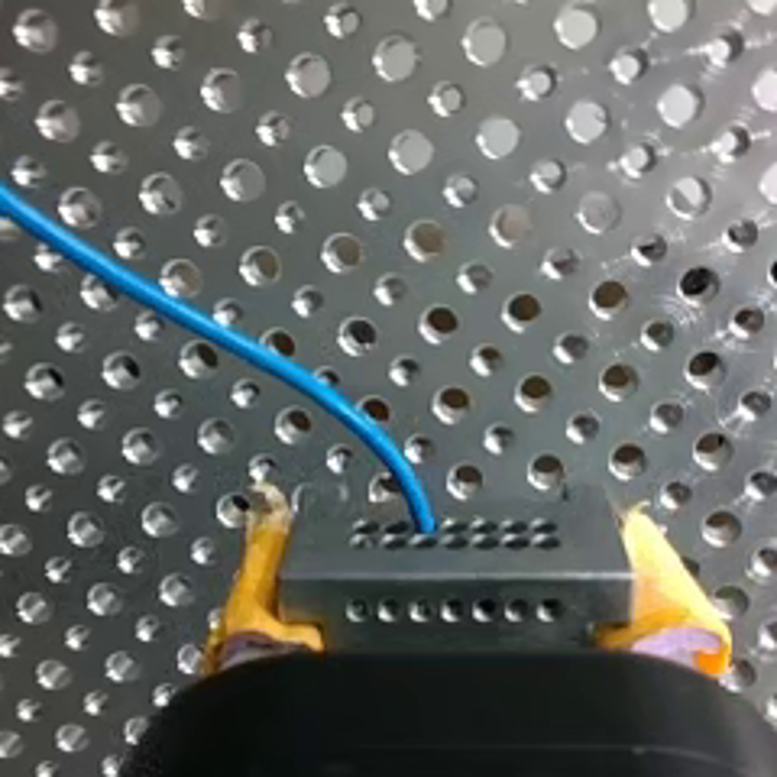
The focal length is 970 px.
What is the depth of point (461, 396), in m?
0.24
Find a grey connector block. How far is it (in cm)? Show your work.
Position in the image: (503, 584)
Opposite edges: (282, 574), (625, 566)
Apparent size = sqrt((625 - 282)^2 + (574 - 566)^2) = 343 px
Real size: about 4.2 cm
Depth = focal length * real size / apparent size = 970 * 4.2 / 343 = 11.9 cm
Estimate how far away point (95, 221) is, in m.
0.23
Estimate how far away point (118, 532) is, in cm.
25.4
